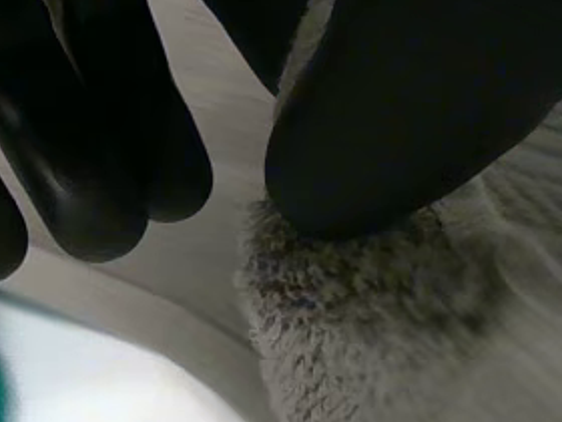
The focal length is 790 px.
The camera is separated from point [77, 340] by 27.7 centimeters.
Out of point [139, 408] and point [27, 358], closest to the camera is point [139, 408].
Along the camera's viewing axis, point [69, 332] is 28.1 centimeters out.
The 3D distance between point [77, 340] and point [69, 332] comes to 0.6 centimeters.
